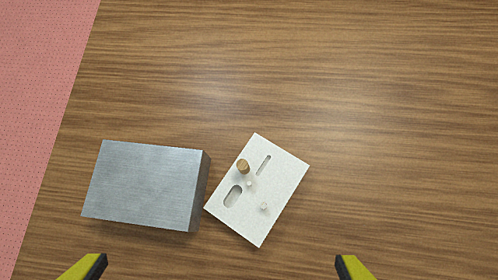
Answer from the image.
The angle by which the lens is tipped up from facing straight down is 18 degrees.
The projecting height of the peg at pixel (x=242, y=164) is 4 cm.
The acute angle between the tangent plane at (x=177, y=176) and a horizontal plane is 0 degrees.
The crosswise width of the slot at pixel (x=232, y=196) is 2 cm.
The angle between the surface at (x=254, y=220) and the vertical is 90 degrees.
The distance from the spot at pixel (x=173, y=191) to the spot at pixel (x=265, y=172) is 15 cm.
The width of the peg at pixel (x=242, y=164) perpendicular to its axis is 2 cm.
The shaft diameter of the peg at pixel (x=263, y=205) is 1 cm.
